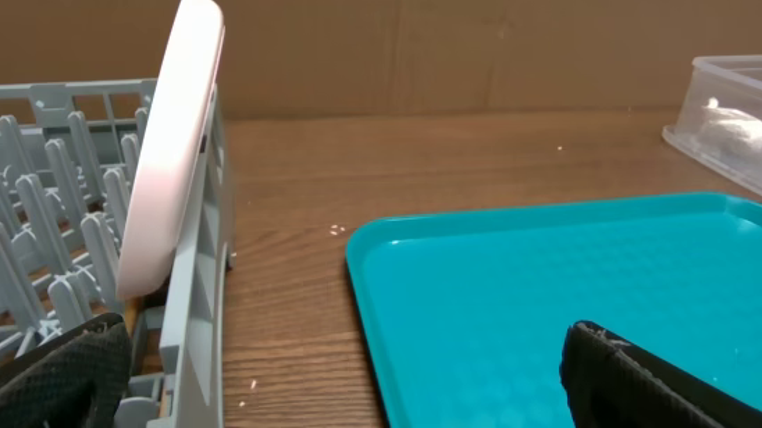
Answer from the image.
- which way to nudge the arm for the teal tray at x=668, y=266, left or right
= right
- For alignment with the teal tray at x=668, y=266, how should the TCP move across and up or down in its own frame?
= right by 263mm, down by 154mm
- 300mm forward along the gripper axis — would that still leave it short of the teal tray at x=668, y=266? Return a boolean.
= false
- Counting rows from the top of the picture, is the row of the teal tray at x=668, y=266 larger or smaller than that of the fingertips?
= smaller
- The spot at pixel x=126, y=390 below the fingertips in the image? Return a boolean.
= true
